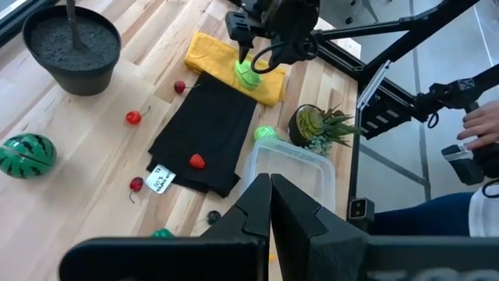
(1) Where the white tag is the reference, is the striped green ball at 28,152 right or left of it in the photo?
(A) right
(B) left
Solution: B
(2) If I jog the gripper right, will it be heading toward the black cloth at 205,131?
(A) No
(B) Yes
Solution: A
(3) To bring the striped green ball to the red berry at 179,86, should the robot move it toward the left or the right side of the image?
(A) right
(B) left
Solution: A
